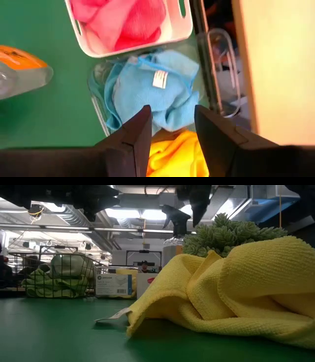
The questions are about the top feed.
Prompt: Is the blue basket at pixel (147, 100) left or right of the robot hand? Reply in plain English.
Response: The answer is left.

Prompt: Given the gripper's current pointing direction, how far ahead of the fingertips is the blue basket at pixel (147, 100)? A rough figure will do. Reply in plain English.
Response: 0.14 meters in the pointing direction.

